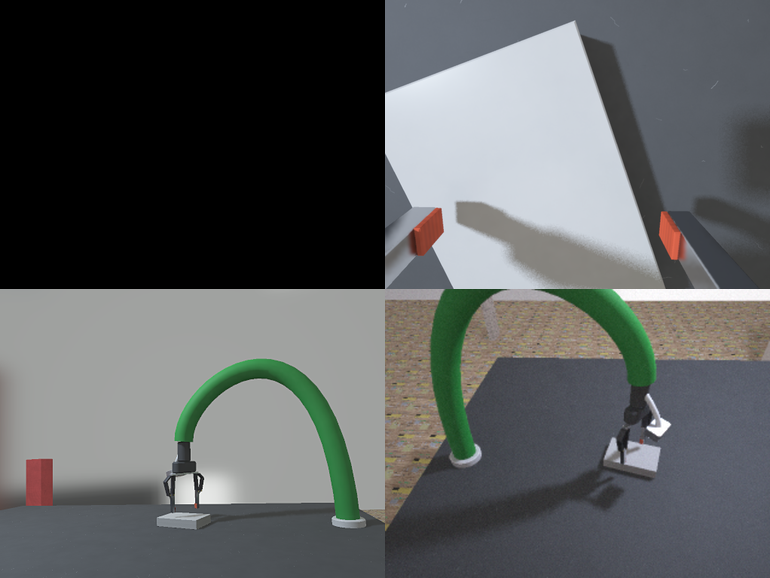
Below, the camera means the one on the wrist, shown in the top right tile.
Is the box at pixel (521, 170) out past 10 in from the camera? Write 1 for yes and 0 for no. 0
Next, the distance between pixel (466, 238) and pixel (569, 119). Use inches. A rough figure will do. Best guess: 3 in.
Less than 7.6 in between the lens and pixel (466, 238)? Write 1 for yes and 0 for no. 1
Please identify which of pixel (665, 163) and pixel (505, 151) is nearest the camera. Pixel (505, 151) sits closer.
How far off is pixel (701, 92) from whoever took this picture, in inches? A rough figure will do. The camera is 6 in from pixel (701, 92).
